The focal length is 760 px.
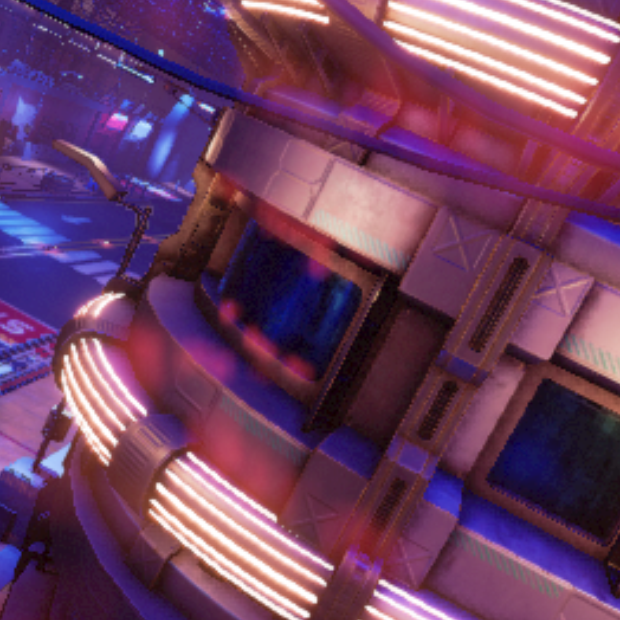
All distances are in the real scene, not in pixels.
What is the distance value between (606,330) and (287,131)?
3.54 metres

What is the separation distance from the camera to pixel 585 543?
7.00m

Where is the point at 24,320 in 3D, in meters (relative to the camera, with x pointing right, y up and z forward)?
(-8.40, -0.30, 21.75)

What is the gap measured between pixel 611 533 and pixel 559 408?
1202 millimetres

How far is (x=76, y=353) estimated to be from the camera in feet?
27.0

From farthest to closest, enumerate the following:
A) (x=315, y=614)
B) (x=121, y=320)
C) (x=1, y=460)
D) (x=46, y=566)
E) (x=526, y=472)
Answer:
(x=1, y=460) > (x=46, y=566) > (x=121, y=320) > (x=526, y=472) > (x=315, y=614)

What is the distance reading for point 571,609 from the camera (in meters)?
6.55

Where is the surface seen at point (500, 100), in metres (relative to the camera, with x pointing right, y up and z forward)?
(1.50, 1.67, 6.08)

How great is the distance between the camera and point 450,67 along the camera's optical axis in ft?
19.8

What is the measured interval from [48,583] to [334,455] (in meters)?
6.17

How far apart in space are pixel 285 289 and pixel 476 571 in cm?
315

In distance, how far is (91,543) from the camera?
7938 mm

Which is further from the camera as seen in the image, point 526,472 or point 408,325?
point 526,472

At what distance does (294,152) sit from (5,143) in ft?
134

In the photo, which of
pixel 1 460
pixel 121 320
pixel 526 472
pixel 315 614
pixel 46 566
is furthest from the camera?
pixel 1 460

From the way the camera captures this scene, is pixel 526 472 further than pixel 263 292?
No

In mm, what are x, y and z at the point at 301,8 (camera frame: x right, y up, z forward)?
(-91, 2718, 6751)

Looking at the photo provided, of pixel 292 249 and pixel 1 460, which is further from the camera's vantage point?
pixel 1 460

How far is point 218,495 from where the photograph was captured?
658cm

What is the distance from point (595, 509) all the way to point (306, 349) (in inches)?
119

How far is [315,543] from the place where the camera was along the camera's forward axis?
6440mm

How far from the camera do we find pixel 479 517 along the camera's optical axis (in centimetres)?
681

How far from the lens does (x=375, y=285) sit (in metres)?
6.52
